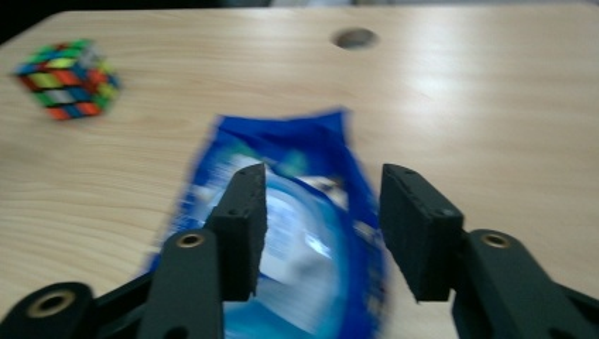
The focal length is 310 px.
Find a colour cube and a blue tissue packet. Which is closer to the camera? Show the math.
Colour cube: pixel (67, 75), depth ≈ 28.9 cm
Blue tissue packet: pixel (318, 300), depth ≈ 14.8 cm
Compare the depths: 14.8 < 28.9
Closer: blue tissue packet
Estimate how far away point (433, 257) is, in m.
0.070
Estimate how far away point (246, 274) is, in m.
0.073
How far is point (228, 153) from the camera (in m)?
0.218
